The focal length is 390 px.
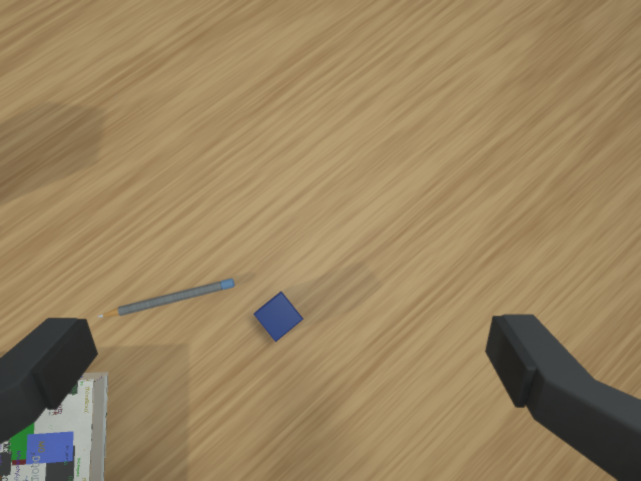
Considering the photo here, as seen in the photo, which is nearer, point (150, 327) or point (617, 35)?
point (150, 327)

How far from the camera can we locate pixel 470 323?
329mm

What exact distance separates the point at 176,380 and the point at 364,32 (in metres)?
0.329

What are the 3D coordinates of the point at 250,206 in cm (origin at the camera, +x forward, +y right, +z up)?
(31.6, -5.6, 2.7)

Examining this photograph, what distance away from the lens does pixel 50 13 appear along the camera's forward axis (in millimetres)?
313

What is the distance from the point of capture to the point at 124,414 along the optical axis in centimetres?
28.6

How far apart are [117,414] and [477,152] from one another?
1.177ft

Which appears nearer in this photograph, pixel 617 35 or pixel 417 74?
pixel 417 74

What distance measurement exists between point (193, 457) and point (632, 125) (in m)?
0.482

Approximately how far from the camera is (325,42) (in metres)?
0.342

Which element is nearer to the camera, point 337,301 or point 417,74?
point 337,301

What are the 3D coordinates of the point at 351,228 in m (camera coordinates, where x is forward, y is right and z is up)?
(0.325, 0.025, 0.010)

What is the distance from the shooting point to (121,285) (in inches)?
11.68

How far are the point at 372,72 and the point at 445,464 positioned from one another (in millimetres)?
332

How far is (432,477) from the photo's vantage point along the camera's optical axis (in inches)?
12.21

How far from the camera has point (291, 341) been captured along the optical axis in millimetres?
308

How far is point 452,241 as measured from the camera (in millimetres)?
336
